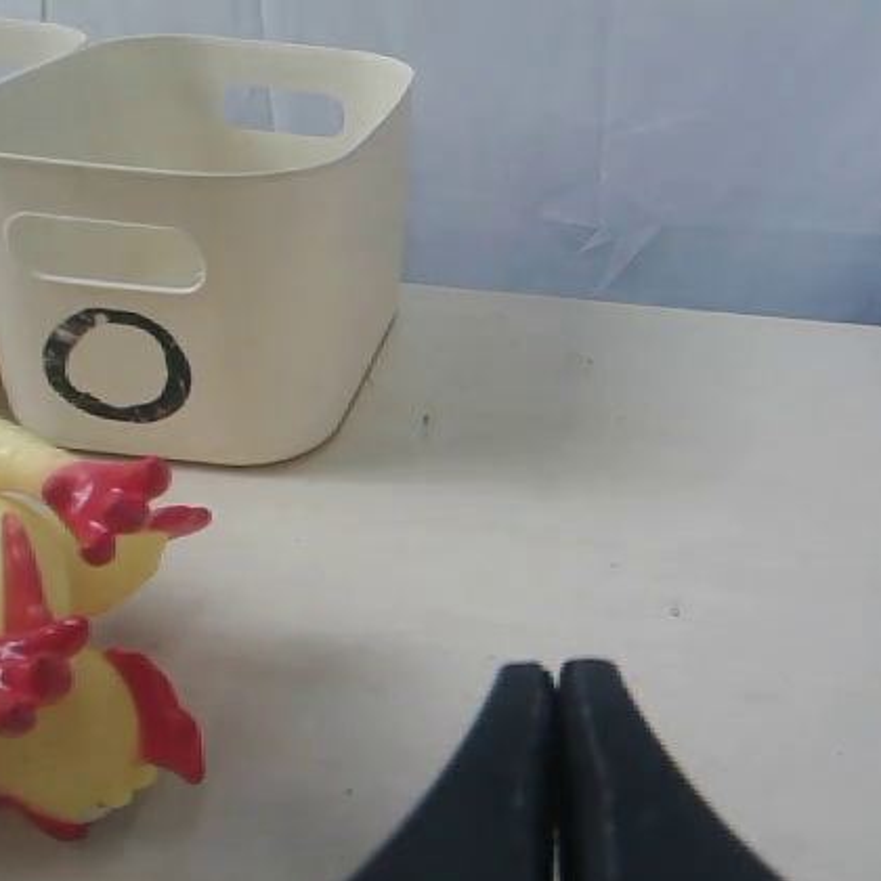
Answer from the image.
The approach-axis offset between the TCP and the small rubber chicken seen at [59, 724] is 0.15 metres.
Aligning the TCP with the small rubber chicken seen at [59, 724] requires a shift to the left.
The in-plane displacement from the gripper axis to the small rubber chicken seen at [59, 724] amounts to 0.14 metres to the left and 0.10 metres down.
